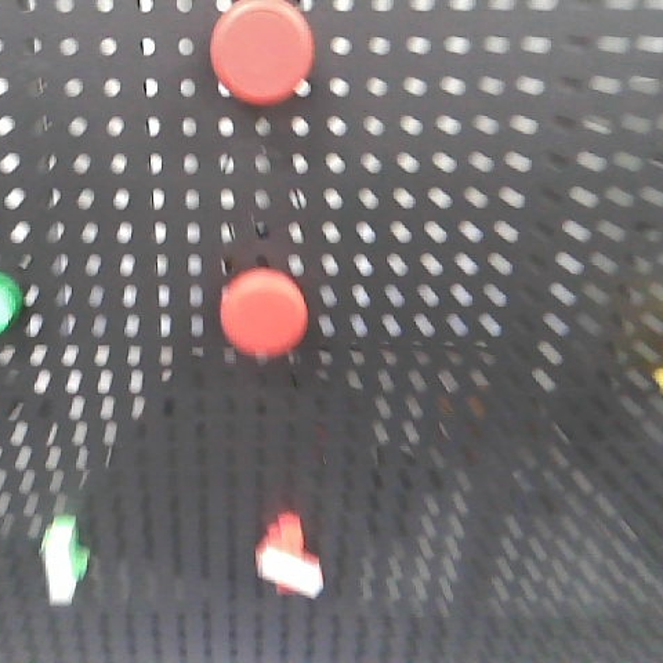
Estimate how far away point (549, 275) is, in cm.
32.2
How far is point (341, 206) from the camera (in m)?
0.306
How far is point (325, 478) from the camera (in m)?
0.374
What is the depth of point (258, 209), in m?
0.306
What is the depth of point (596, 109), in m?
0.289
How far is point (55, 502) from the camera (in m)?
0.383
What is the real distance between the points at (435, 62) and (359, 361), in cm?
14.1
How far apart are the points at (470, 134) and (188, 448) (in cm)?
20.8
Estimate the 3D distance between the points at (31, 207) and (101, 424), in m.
0.119
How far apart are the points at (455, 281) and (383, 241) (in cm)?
4.1
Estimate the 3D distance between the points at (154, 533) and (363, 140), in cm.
24.5
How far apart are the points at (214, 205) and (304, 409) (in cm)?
11.7
